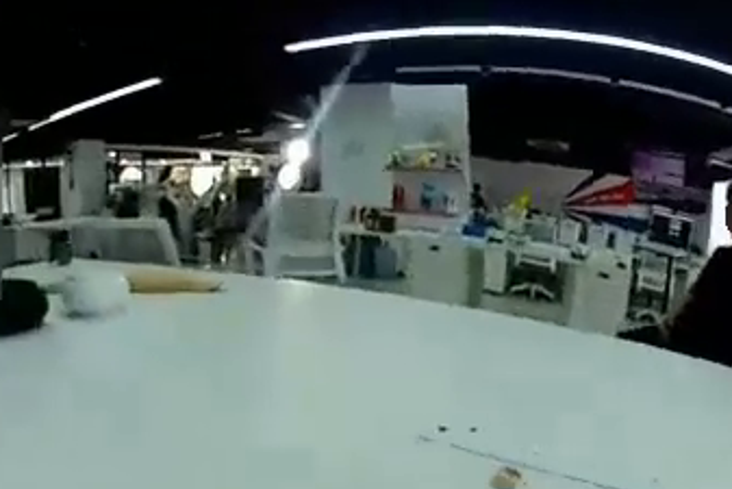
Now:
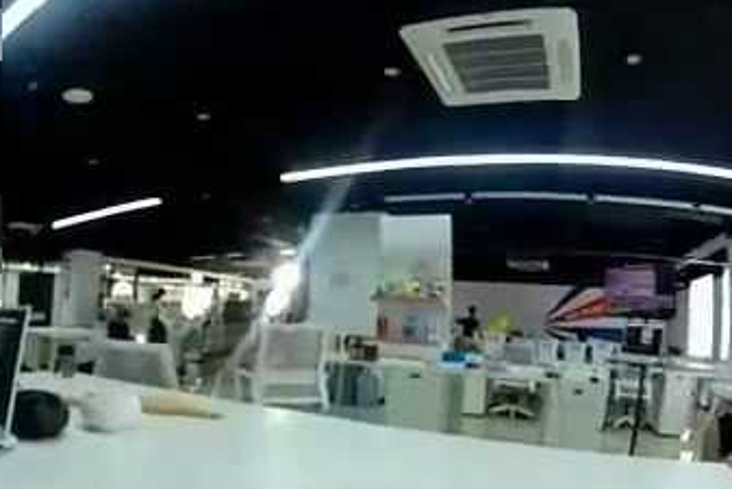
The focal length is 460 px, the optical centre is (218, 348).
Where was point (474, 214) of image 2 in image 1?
[491, 88]
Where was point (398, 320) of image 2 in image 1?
[415, 189]
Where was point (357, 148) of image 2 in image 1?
[364, 16]
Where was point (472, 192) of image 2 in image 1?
[489, 65]
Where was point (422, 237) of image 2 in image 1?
[437, 107]
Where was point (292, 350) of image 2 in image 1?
[305, 221]
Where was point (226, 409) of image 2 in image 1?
[230, 282]
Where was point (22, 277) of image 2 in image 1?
[26, 174]
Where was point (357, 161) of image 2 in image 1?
[364, 29]
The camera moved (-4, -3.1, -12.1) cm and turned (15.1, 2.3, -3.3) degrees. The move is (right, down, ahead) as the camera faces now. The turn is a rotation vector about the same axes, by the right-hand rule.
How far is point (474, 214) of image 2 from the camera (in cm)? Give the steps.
Same point in image 1: (491, 88)
Lens distortion: too large to triangulate
Estimated depth ~ 495.4 cm
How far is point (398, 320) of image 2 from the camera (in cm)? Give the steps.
Same point in image 1: (415, 189)
Lens distortion: too large to triangulate
Estimated depth ~ 391.3 cm
